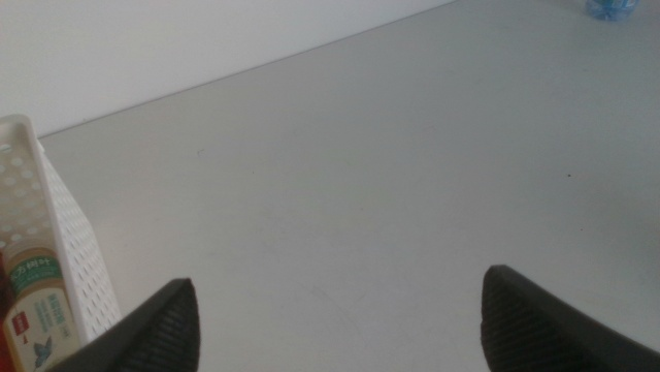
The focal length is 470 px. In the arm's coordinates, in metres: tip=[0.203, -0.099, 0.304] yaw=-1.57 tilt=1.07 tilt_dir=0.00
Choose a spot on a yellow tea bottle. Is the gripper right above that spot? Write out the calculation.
Yellow tea bottle: pixel (33, 308)
Spot straight below the gripper: below the picture
Error right in the picture ≈ -0.241 m
Error up in the picture ≈ 0.115 m
Picture right, in the arm's axes = (cos(yaw), sin(yaw)) = (cos(-1.57), sin(-1.57)) = (0.001, -1.000)
Picture up, in the arm's axes = (-sin(yaw), cos(yaw)) = (1.000, 0.001)
Move = error right * picture right + error up * picture up = -0.241 * (0.001, -1.000) + 0.115 * (1.000, 0.001) = (0.115, 0.241) m
Target = tip + move = (0.203, -0.099) + (0.115, 0.241) = (0.318, 0.142) m
Distance to move = sqrt(0.115^2 + 0.241^2) = 0.267 m
Lined up (within 0.02 m)? 0.267 >= 0.02, so no
